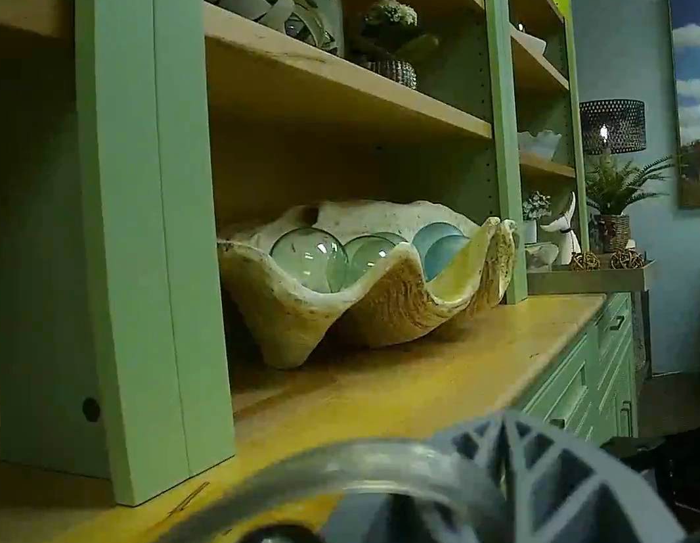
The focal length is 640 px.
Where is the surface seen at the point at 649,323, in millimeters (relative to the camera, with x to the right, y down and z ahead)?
(1574, 294, 3188)

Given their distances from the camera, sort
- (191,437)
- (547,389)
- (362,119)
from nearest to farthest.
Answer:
(191,437)
(547,389)
(362,119)

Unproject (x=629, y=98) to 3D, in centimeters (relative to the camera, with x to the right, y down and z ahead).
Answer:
(145.8, -92.6, 315.8)

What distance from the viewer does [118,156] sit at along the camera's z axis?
0.418 meters

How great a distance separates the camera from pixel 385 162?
1.306 m

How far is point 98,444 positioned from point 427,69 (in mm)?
1000

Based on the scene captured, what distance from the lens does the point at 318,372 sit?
0.771 metres

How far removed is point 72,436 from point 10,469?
74 mm

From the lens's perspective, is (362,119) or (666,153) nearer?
(362,119)

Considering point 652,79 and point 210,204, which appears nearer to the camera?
point 210,204

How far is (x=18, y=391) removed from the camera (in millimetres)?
489

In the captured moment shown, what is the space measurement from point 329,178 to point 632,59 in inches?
105.01

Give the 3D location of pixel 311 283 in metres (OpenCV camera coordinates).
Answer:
(-0.047, 0.015, 0.759)

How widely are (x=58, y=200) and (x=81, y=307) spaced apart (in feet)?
0.233

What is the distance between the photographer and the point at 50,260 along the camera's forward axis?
45.1cm

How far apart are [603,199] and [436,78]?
1736mm

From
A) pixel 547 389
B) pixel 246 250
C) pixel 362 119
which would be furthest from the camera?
pixel 362 119

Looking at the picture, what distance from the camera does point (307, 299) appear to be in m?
0.682

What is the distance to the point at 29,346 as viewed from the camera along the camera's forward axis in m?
0.475

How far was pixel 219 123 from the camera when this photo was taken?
0.919m

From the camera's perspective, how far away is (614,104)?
119.55 inches

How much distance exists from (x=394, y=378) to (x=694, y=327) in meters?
2.969

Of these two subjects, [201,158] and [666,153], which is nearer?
[201,158]
